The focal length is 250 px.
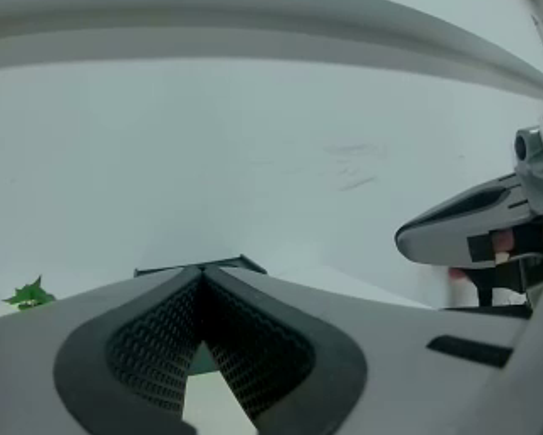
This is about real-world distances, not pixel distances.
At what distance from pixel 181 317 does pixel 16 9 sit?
78.6 centimetres

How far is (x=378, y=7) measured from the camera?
0.642 metres

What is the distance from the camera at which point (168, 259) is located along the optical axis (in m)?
0.557

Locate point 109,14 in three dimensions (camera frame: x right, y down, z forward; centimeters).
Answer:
(-39.2, -49.7, 41.1)

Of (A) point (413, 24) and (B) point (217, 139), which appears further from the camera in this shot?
(A) point (413, 24)

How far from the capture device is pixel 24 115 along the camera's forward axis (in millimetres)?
369

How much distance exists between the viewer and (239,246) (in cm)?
62.6

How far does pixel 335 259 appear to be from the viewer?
2.482ft

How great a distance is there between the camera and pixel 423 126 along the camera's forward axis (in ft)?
2.987

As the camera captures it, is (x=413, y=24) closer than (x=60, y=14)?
No

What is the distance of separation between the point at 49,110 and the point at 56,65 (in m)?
0.121

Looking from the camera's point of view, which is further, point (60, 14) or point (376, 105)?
point (376, 105)

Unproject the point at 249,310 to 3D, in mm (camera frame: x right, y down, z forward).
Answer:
(-7, 33, 93)

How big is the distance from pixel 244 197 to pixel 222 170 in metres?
0.085

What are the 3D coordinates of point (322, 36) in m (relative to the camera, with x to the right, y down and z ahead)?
(0.193, -0.551, 0.689)

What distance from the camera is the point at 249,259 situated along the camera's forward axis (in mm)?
592

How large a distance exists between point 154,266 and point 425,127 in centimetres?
102.2

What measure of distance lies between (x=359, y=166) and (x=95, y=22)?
846 millimetres

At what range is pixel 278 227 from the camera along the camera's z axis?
667mm

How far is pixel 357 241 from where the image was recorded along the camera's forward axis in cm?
78.6
